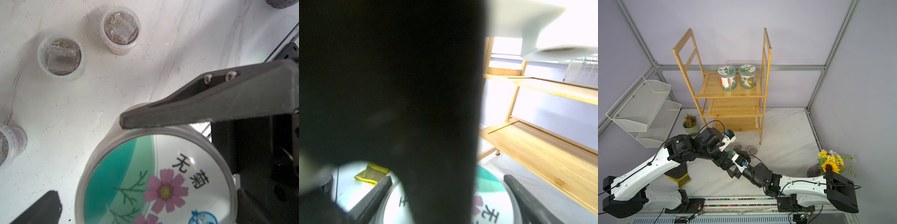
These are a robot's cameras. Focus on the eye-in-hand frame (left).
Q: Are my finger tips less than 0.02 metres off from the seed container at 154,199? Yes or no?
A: Yes
